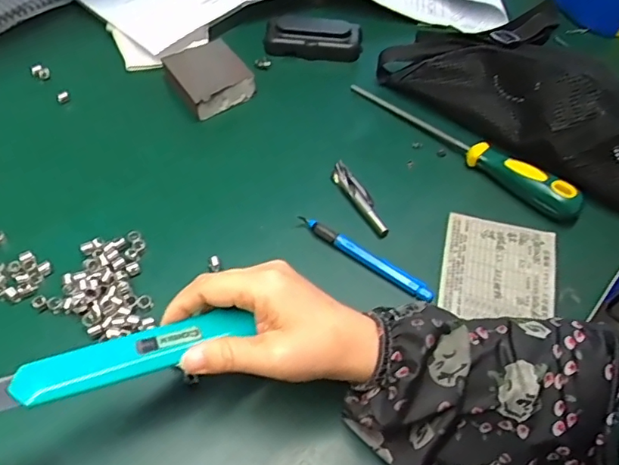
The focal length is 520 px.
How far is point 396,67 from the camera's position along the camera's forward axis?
557 mm

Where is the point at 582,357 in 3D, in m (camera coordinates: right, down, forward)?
(0.166, 0.076, 0.317)

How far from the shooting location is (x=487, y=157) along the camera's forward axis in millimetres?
483

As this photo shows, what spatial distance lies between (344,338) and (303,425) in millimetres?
86

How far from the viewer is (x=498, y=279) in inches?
16.73

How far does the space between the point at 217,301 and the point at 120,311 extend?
12.6cm

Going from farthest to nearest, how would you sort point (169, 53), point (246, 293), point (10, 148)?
point (169, 53) → point (10, 148) → point (246, 293)

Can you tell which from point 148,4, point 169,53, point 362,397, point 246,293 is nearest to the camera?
point 246,293

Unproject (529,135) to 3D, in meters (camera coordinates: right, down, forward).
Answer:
(0.203, -0.089, 0.481)

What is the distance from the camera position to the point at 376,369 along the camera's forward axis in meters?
0.299

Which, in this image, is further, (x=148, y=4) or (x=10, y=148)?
(x=148, y=4)

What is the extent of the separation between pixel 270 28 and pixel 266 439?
45.1 cm

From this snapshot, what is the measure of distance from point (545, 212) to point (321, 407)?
10.49 inches

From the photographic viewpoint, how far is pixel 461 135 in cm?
51.3

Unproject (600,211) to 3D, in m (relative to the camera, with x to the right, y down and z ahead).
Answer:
(0.258, -0.018, 0.464)

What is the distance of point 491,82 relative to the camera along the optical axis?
521mm

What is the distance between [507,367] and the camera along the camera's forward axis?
0.311 meters

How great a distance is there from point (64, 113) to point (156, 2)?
0.596 feet

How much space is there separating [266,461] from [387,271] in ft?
0.548

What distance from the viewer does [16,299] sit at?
1.291 feet

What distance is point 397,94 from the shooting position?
54.4cm

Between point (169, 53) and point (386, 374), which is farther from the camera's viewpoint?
point (169, 53)

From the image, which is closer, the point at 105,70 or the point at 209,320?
the point at 209,320
